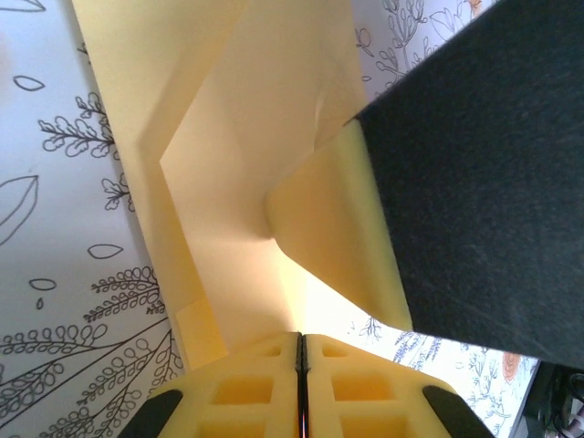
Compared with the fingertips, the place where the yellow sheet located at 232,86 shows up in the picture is higher.
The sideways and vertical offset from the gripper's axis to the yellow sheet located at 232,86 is 0.8 inches to the left and 2.5 inches up.
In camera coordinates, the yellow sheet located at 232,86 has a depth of 3.8 inches.
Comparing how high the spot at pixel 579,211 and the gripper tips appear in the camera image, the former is higher.
